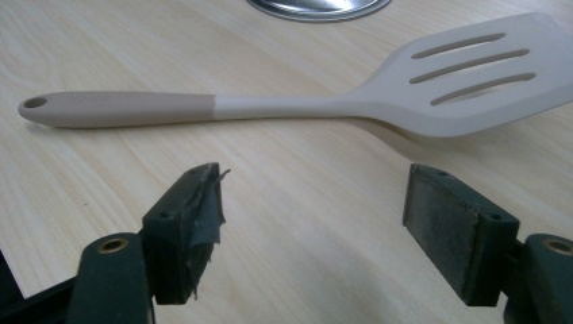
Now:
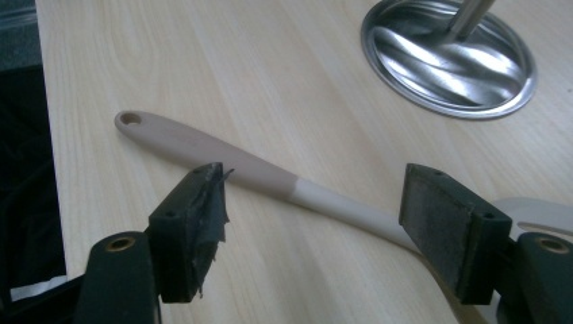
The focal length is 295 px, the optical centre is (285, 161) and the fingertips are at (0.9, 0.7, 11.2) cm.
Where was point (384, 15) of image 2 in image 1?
out of view
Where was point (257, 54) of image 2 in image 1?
[151, 31]
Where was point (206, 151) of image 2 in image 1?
[120, 105]
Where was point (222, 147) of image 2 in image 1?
[133, 97]
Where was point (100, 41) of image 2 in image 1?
out of view
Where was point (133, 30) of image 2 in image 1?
[20, 47]
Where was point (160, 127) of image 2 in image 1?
[66, 99]
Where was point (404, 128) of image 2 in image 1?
[302, 41]
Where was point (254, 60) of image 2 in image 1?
[150, 35]
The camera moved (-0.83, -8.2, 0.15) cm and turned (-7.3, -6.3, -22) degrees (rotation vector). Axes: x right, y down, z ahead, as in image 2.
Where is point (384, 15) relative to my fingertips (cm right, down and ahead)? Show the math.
Match in image 1: out of view, so can't triangulate
Depth by eye ≈ 25.4 cm
Right of the camera = (x - centre x) · depth / focal length = (384 - 285) · 25.4 / 295 = 8.5 cm
Down from the camera = (y - centre y) · depth / focal length = (15 - 161) · 25.4 / 295 = -12.6 cm
From the fingertips = (right, down, depth) - fingertips = (8.5, -12.6, 25.4) - (0.9, 0.7, 11.2) = (7.6, -13.3, 14.2) cm
If I closed now, would that point be between the fingertips? no
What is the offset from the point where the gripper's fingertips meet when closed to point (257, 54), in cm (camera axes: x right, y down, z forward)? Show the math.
Match in image 1: (151, 31)
Lens distortion: small
Corrected for the turn = (151, 31) rotated by (7.3, 6.3, 22) degrees = (246, -48)
Disparity in y = -48 - 54 = -102 px
Pixels from centre = -48 - 161 = -209 px
Depth = (focal length · move down - pixels from centre · move ahead) / disparity = (295 · (-8.2) - (-209) · 0.15) / (-102) = (-2419 - (-31.35)) / (-102) = -2387.65 / (-102) = 23.4 cm
Right of the camera = (x - centre x) · depth / focal length = (257 - 285) · 23.4 / 295 = -2.2 cm
Down from the camera = (y - centre y) · depth / focal length = (54 - 161) · 23.4 / 295 = -8.5 cm
From the fingertips = (right, down, depth) - fingertips = (-2.2, -8.5, 23.4) - (0.9, 0.7, 11.2) = (-3.1, -9.2, 12.2) cm
If I closed now, would that point be between the fingertips? no
